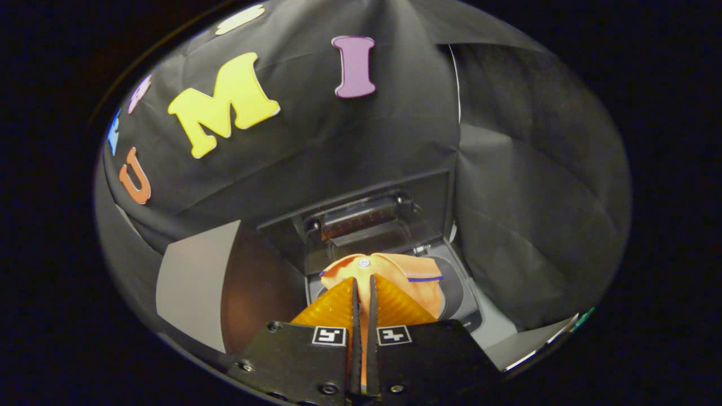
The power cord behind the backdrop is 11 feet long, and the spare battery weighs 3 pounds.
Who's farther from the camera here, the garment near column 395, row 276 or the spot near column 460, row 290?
spot near column 460, row 290
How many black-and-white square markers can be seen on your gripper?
Two
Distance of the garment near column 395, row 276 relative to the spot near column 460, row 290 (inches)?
10.1
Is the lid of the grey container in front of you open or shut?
Open
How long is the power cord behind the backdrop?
The power cord is 11 feet long.
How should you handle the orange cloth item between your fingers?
Keep a gentle but firm grip and lift it slowly so the fabric doesn't snag.
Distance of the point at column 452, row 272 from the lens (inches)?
13.1
